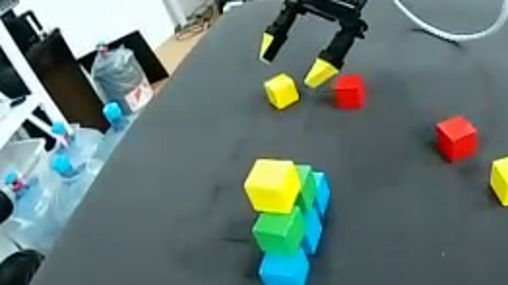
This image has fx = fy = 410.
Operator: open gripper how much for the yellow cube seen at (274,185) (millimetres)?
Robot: 42 millimetres
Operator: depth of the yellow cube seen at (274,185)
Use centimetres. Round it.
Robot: 30 centimetres
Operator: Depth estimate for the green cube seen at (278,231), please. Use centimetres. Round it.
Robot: 31 centimetres
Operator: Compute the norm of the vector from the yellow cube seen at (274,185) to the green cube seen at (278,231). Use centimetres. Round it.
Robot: 4 centimetres
